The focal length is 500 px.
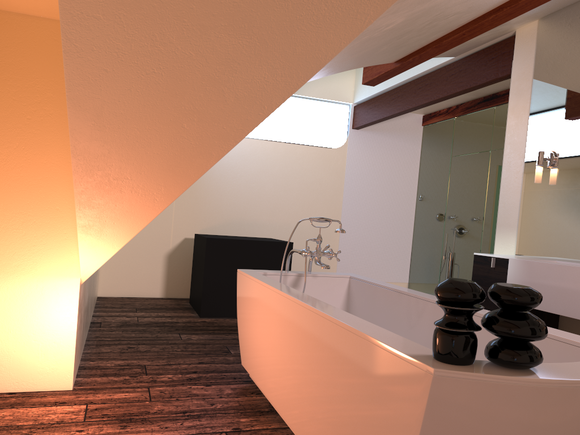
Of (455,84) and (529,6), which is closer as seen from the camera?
(529,6)

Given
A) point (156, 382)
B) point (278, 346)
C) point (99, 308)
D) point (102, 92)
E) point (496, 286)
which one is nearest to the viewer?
point (496, 286)

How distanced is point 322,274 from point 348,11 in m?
2.06

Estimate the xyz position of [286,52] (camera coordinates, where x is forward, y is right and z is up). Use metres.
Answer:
(1.39, -0.01, 0.51)

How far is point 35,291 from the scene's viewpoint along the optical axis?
257 centimetres

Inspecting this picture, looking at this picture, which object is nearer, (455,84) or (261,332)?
(261,332)

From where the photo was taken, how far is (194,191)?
18.9 feet

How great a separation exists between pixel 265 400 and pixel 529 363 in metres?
1.80

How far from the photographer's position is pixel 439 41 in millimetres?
2867

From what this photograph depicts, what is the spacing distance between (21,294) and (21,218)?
1.27 ft

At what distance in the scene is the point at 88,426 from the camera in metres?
2.26

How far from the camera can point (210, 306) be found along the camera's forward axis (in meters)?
4.79

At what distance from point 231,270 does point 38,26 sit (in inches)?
109

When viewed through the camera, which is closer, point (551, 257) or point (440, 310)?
point (440, 310)

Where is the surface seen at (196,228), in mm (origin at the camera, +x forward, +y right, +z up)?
(5806, -1078, 104)

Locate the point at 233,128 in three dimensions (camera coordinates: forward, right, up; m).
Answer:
(1.65, -0.19, 0.36)

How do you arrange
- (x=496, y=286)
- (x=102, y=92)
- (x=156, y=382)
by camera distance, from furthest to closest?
(x=156, y=382), (x=102, y=92), (x=496, y=286)

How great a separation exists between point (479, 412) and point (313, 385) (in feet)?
2.63

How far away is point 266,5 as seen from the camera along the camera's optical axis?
1.25 m

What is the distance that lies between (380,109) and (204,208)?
2305 mm

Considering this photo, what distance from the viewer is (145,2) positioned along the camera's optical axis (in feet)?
3.99

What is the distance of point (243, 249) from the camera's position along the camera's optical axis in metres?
4.85

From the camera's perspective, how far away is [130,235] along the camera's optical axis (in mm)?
2264
